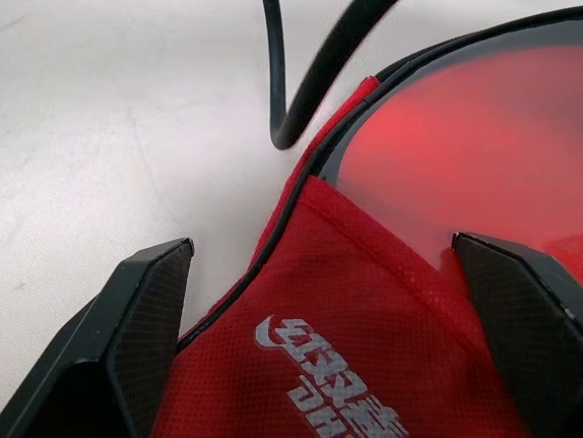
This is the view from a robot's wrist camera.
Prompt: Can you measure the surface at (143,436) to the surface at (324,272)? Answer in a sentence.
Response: My estimate is 50 millimetres.

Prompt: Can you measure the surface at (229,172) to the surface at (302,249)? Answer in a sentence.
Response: My estimate is 50 millimetres.

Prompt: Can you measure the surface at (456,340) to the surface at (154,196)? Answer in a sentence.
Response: My estimate is 97 millimetres.

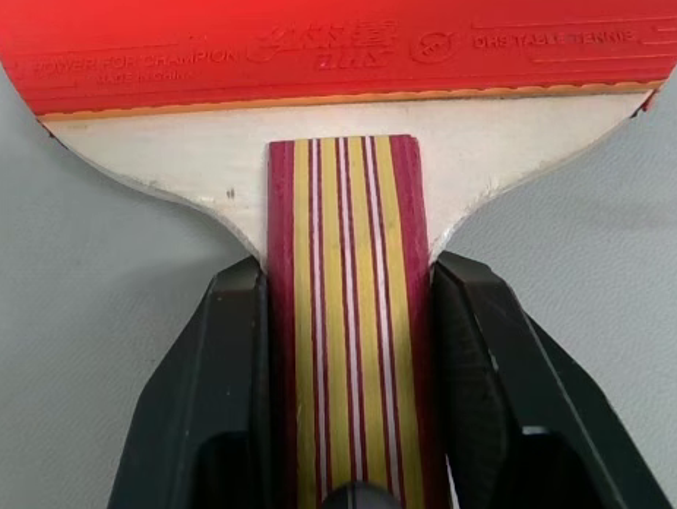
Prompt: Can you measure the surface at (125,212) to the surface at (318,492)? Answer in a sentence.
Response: My estimate is 71 millimetres.

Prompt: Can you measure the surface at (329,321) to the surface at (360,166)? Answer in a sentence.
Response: My estimate is 28 millimetres.

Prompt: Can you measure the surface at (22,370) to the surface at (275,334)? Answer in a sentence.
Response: My estimate is 57 millimetres.

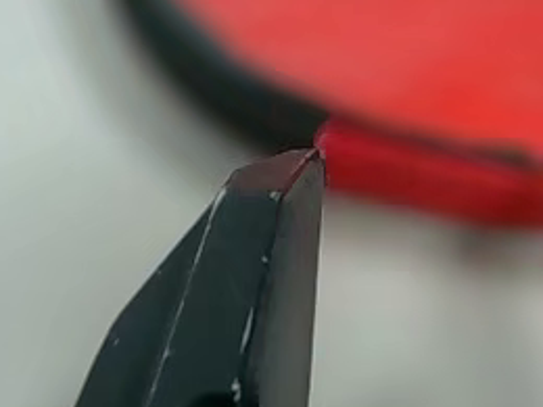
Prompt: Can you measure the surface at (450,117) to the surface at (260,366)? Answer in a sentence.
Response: My estimate is 95 millimetres.

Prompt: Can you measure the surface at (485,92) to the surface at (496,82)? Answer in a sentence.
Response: My estimate is 4 millimetres.

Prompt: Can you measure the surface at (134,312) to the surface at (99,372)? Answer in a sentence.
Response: My estimate is 6 millimetres.

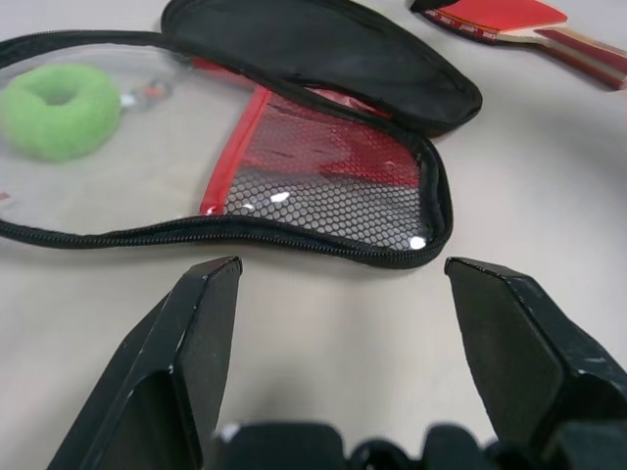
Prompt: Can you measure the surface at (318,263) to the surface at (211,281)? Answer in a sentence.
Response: My estimate is 99 millimetres.

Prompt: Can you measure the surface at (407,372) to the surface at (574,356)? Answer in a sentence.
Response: My estimate is 87 millimetres.

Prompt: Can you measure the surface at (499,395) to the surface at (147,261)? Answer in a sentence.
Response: My estimate is 130 millimetres.

